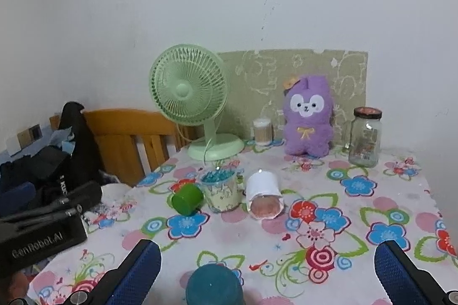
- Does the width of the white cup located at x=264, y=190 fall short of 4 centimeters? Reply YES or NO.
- NO
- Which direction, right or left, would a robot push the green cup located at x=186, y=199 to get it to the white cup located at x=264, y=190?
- Right
